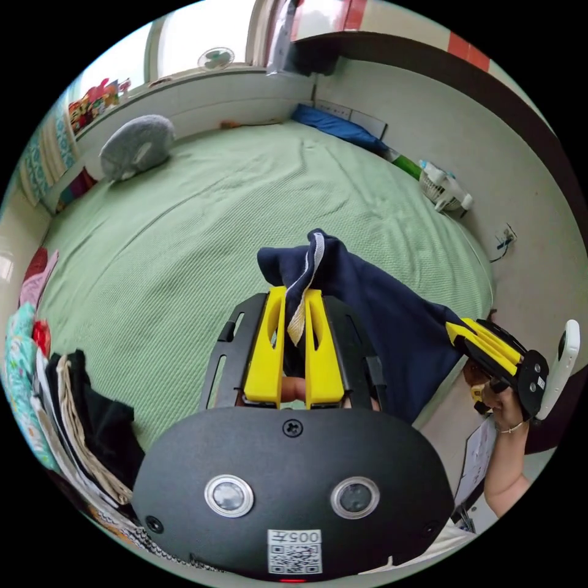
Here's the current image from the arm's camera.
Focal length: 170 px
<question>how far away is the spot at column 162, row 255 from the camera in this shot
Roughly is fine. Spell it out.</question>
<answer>thirty-three centimetres</answer>
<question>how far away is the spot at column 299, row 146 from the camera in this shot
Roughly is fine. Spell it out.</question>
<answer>sixty-five centimetres</answer>
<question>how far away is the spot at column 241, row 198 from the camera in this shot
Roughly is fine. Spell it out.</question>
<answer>forty-one centimetres</answer>
